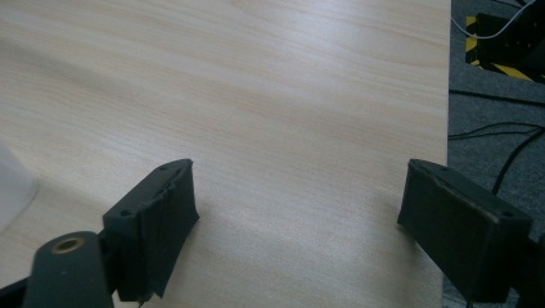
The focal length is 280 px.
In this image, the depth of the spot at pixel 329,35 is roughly 166 mm.
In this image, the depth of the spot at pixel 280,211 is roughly 113 mm.
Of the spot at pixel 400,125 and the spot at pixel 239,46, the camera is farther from the spot at pixel 239,46.
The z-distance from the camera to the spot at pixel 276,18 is 172 mm.
